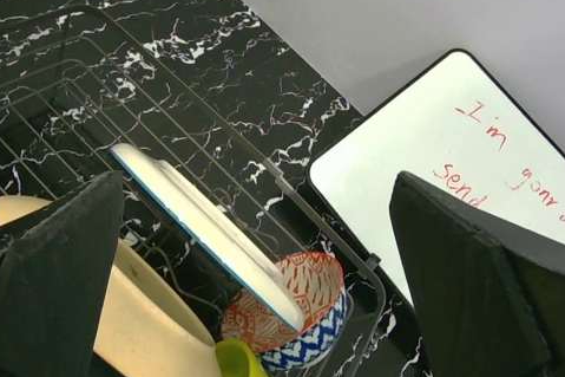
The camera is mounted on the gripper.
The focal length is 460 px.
> If the dish rack at (31,104) moves right, does it get farther from the gripper?
A) Yes
B) No
B
> To bring the dish rack at (31,104) to the red-white patterned bowl at (314,274), is the motion to the right or to the left in the image?
A) right
B) left
A
> To get to the dish rack at (31,104), must the white plate at (250,266) move right or left in the picture?
A) right
B) left
B
> In the image, to move the dish rack at (31,104) to the white plate at (250,266), is the direction down or up?
A) down
B) up
A
> In the photo, compared with the dish rack at (31,104), is the red-white patterned bowl at (314,274) down or up?
A) up
B) down
B
> In this wrist-camera image, is the red-white patterned bowl at (314,274) closer to the camera than the white plate at (250,266) or farther from it?
A) farther
B) closer
A
